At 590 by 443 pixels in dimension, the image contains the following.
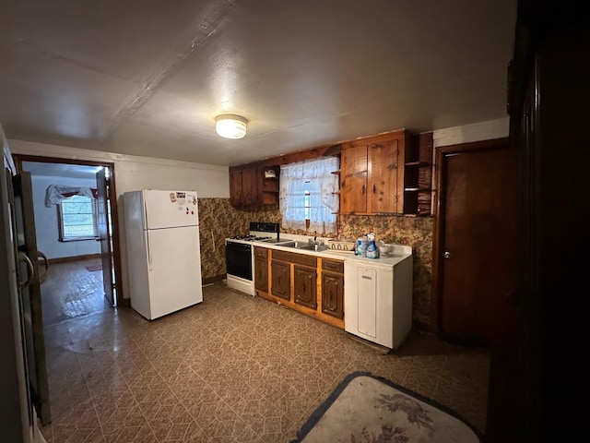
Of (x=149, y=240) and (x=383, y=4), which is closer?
(x=383, y=4)

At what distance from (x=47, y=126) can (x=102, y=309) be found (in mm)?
2560

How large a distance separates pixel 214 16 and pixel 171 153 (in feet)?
9.75

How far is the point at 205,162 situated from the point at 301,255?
2573mm

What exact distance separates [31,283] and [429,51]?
2.87 meters

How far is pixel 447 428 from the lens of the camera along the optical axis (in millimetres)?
1598

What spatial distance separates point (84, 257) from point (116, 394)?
276 inches

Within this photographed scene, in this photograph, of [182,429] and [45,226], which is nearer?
[182,429]

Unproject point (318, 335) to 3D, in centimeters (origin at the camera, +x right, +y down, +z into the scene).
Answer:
(27, 130, 275)

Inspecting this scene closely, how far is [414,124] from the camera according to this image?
241 centimetres

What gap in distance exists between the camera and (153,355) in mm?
2404

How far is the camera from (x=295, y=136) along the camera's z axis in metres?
2.78

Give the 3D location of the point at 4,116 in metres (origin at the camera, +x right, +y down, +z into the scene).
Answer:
(-2.47, -0.89, 2.04)

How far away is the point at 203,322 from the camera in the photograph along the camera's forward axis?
307cm

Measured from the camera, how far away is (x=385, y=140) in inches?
105

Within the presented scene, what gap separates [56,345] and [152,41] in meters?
3.27

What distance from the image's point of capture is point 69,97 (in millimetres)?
1713

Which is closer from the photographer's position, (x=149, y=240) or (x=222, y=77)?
(x=222, y=77)

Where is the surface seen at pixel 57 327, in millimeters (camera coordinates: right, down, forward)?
(-3010, 1338, 3047)

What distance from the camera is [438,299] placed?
2.68 meters

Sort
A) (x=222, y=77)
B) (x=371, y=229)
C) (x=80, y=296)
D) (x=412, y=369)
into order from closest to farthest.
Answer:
(x=222, y=77)
(x=412, y=369)
(x=371, y=229)
(x=80, y=296)

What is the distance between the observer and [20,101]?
1.78 m

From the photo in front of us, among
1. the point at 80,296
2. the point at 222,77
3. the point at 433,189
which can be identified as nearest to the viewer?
the point at 222,77
